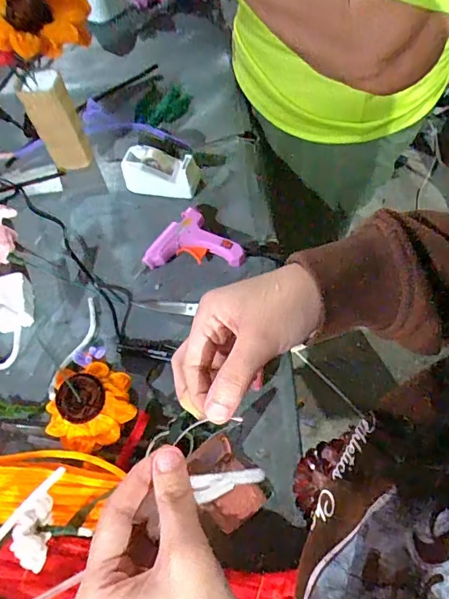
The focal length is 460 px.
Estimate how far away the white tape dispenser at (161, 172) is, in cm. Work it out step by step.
Opposite edges: (121, 165), (200, 181)
Actual span ≈ 11.1 cm
Apparent span = √((200 − 121)² + (181 − 165)²) = 81 px
Depth = focal length × actual span / apparent span = 460 × 11.1 / 81 = 63.0 cm
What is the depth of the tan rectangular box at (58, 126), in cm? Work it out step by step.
Opposite edges: (35, 72), (83, 168)
Actual span ≈ 14.6 cm
Apparent span = √((83 − 35)² + (168 − 72)²) = 107 px
Depth = focal length × actual span / apparent span = 460 × 14.6 / 107 = 62.8 cm
